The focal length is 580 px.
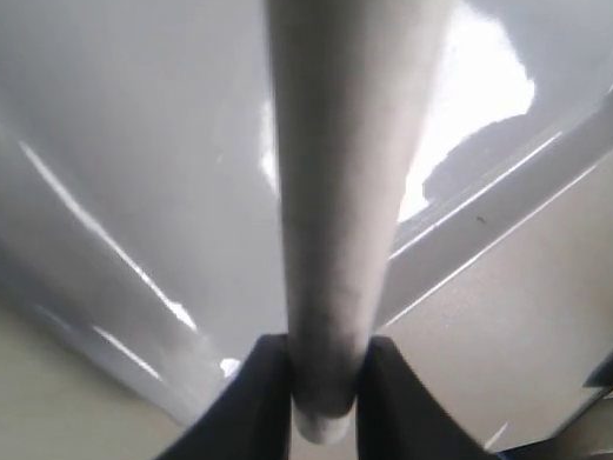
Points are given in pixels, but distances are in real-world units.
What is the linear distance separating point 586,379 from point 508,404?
0.575ft

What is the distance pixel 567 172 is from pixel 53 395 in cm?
17.2

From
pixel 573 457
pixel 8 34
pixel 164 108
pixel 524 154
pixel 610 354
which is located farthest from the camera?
pixel 573 457

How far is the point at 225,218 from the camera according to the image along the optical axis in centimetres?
13.0

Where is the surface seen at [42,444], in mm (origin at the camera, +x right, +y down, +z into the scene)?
(-63, 52, 144)

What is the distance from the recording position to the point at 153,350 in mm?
140

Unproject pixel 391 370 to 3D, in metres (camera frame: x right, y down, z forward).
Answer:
(0.015, 0.024, 0.099)

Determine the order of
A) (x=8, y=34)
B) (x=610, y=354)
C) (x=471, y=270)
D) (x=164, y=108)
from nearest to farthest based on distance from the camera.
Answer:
(x=8, y=34), (x=164, y=108), (x=471, y=270), (x=610, y=354)

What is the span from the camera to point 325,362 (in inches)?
3.85

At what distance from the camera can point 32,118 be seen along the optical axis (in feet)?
0.303

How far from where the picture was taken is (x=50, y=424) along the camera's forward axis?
0.461 ft

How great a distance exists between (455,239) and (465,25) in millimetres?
75

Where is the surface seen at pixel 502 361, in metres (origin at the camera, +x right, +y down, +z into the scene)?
(0.116, 0.078, 0.342)

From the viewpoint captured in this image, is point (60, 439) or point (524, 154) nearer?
point (60, 439)

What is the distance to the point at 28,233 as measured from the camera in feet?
0.343

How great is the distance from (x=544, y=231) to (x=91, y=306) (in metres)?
0.196

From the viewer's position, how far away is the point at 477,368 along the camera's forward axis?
32.1 cm

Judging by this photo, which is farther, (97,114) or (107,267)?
(107,267)

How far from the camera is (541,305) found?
1.040 feet

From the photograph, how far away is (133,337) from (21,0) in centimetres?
7.7

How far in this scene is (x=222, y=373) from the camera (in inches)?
6.60

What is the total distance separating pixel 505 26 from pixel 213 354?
0.373ft

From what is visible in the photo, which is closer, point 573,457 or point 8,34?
point 8,34
